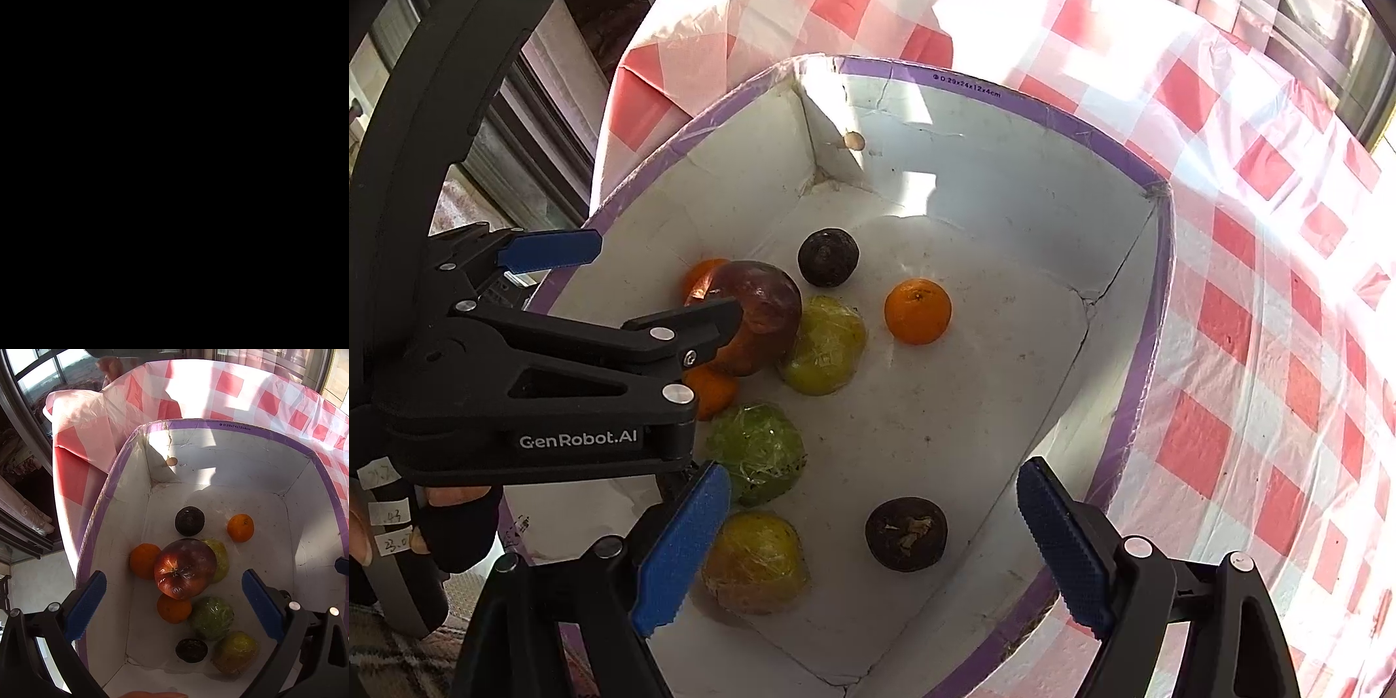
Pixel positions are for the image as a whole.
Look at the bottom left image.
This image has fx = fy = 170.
check: width of the dark round fruit located at 190,521 < 0.027 metres? (yes/no)
No.
